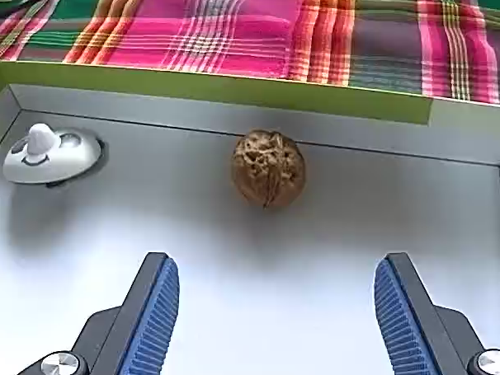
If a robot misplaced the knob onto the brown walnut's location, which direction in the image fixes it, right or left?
left
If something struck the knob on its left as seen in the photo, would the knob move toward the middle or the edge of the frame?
the middle
